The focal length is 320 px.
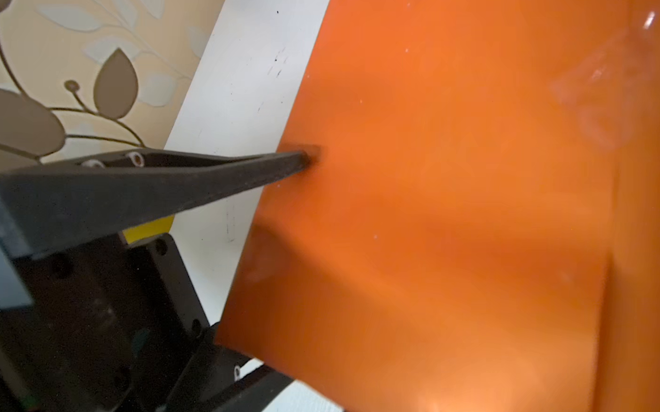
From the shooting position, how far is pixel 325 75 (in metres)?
0.133

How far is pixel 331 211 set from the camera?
0.101 m

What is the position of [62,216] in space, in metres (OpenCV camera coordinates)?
(-0.068, 0.002, 0.093)

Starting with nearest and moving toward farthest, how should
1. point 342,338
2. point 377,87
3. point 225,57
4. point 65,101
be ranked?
point 342,338
point 377,87
point 225,57
point 65,101

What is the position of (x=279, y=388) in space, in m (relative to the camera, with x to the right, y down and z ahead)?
(-0.017, 0.061, 0.118)

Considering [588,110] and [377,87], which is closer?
[588,110]

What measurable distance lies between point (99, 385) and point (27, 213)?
5.0cm

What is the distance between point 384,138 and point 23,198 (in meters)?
0.093

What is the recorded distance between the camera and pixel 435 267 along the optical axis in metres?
0.067

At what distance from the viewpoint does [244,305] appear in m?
0.119

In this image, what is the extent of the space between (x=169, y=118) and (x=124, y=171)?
625mm

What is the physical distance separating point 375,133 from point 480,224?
1.87 inches

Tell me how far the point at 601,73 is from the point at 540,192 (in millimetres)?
26

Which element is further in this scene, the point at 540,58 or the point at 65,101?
the point at 65,101

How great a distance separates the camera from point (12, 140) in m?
0.539

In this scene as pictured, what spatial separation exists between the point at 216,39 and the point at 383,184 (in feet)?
1.948

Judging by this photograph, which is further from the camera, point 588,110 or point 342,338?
point 342,338

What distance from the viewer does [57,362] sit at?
0.099 meters

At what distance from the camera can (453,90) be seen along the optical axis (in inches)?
3.24

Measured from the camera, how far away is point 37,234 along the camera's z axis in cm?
9.1

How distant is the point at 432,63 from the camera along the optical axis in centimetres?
9.1

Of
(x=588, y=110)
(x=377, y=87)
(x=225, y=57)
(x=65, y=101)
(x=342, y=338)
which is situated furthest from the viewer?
(x=65, y=101)

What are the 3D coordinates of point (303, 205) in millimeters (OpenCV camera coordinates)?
(-8, 0, 113)
